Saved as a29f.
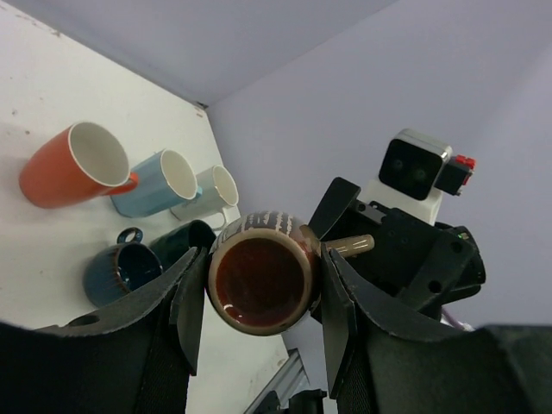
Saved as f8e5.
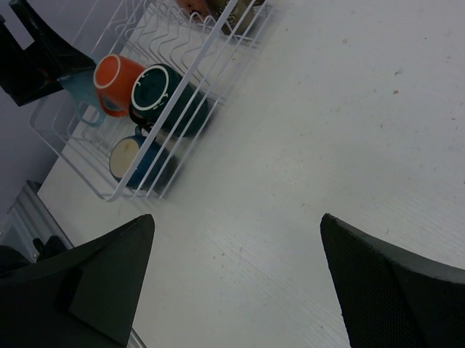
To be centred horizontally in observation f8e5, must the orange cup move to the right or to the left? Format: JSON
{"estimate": "right"}
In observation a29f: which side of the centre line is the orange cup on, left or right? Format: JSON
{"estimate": "left"}
